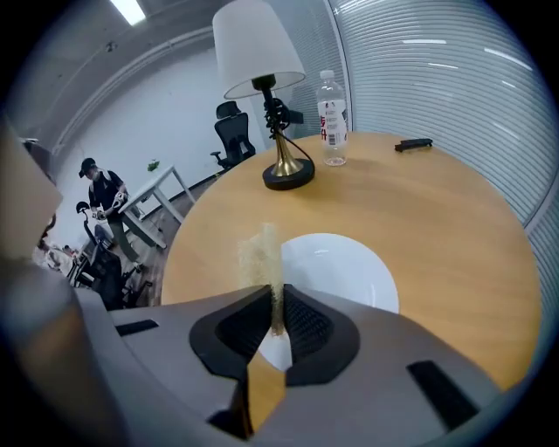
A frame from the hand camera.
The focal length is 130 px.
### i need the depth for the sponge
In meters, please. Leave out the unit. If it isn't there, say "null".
0.114

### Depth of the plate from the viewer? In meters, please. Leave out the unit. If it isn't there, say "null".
0.137

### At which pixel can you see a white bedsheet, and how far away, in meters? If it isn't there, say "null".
null

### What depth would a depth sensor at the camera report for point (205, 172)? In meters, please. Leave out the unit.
2.875

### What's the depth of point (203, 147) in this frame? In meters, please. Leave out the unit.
2.503

